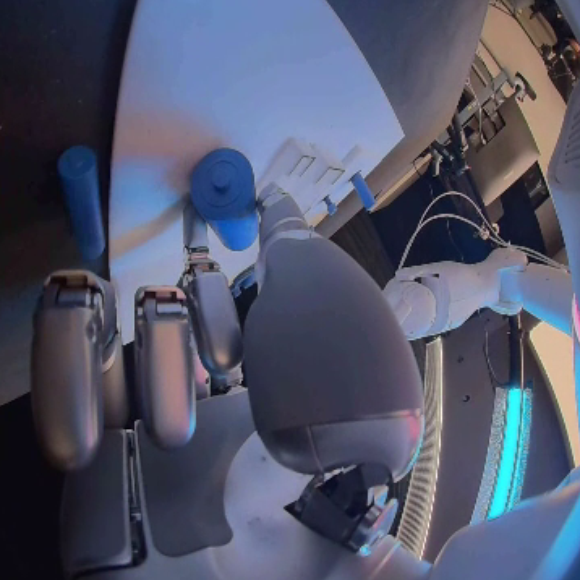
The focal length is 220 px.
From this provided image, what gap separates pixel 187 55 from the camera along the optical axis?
0.051m

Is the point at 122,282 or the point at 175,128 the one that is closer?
the point at 175,128

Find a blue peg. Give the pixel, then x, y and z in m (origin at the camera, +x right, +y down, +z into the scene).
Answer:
(81,200), at (-0.080, -0.027, 0.055)

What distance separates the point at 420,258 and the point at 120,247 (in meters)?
2.928

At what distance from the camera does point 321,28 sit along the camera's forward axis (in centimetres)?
7.3

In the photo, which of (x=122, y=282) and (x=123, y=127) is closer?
(x=123, y=127)

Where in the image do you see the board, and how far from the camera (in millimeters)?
[235,57], 64 millimeters

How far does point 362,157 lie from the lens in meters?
0.252

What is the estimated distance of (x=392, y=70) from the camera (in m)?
0.138

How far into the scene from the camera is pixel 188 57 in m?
0.052

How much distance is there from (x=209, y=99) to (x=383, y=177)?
0.512 metres

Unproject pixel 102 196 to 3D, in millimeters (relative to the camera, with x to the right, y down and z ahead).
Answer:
(-89, -35, 75)

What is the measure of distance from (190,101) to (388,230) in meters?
2.770

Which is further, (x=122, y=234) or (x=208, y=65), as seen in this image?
(x=122, y=234)

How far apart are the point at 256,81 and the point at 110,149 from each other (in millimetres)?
70

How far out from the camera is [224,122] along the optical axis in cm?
9.0

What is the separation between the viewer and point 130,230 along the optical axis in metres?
0.103

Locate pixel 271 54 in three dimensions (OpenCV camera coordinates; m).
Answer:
(-0.004, -0.082, 0.072)

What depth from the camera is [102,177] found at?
0.067 m
